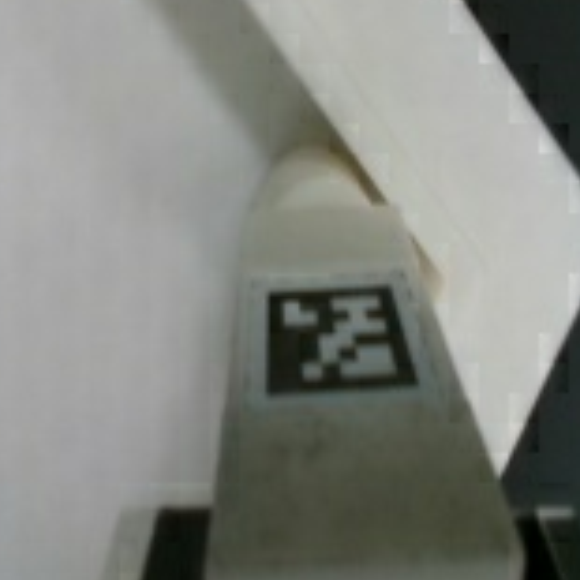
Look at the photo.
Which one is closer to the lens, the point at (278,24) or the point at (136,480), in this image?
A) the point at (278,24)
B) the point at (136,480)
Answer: A)
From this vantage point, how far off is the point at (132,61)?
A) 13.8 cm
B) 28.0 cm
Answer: A)
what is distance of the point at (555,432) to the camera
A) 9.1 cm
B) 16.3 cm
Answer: B)
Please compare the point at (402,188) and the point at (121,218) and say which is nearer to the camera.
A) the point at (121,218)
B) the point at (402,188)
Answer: B)
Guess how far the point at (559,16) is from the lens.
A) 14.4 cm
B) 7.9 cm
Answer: A)
